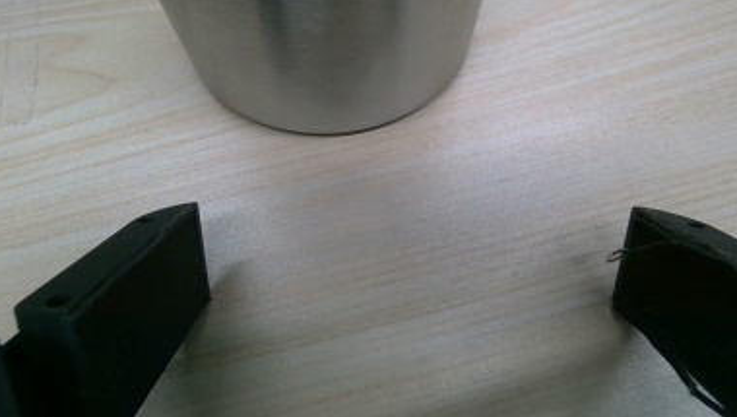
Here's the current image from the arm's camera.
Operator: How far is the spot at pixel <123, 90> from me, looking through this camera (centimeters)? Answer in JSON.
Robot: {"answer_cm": 12.4}
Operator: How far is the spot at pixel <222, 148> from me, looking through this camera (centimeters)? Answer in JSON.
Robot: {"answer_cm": 11.4}
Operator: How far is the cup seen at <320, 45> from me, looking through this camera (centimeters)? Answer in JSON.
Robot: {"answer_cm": 8.8}
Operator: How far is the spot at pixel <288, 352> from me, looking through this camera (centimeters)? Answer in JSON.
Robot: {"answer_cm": 9.1}
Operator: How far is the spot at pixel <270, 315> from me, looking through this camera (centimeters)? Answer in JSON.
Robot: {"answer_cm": 9.5}
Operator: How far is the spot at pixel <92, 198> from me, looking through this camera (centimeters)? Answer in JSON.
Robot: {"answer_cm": 10.8}
